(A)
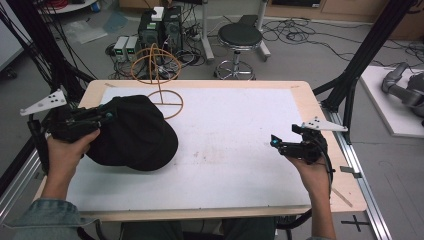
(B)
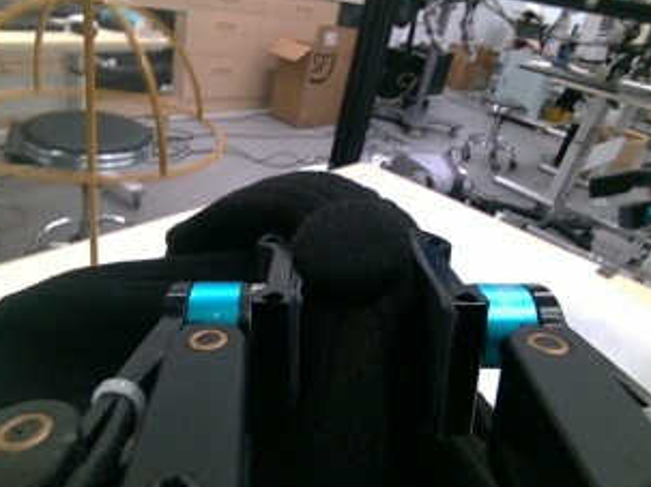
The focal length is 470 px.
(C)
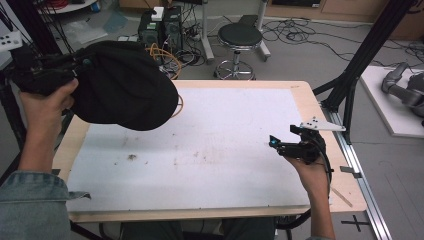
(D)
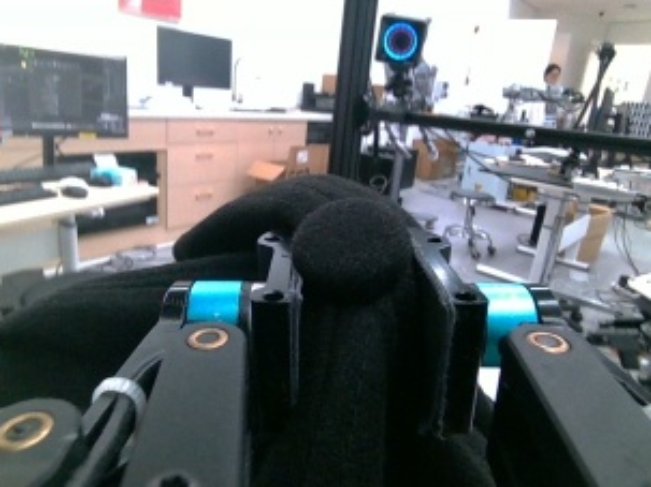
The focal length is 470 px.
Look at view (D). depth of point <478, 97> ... 17.8 ft
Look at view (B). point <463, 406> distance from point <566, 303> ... 1.9 ft
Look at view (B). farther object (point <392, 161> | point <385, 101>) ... point <385, 101>
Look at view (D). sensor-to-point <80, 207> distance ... 4.7 ft
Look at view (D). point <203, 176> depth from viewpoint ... 10.0 ft
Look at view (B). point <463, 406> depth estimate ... 0.3 ft
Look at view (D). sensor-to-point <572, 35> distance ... 17.4 ft
